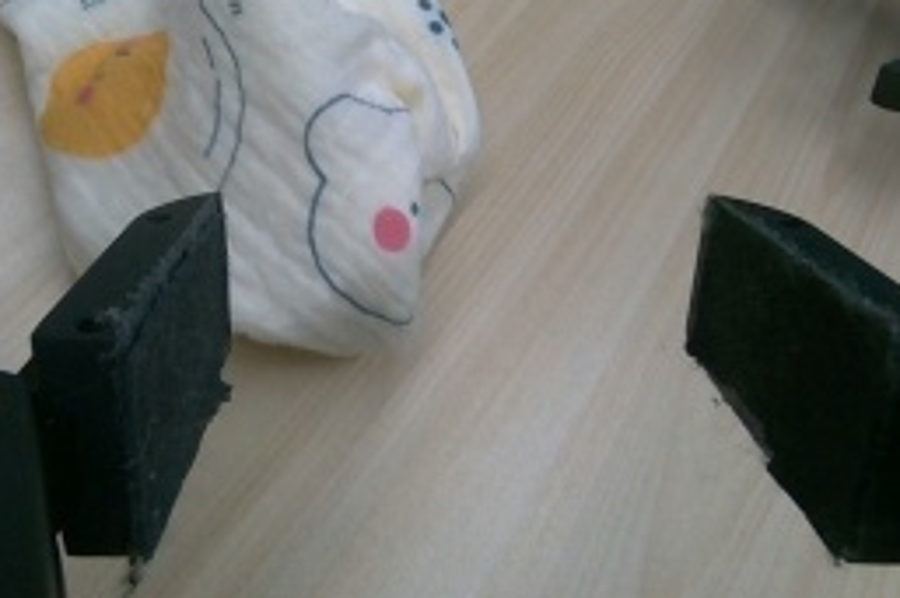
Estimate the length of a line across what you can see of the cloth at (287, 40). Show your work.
Actual size ≈ 9.6 cm
Opposite edges: (27, 88), (441, 13)
Size in pixels = sqrt((441 - 27)^2 + (88 - 13)^2) = 421 px
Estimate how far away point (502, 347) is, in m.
0.191
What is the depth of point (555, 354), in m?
0.195
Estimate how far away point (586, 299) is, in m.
0.207
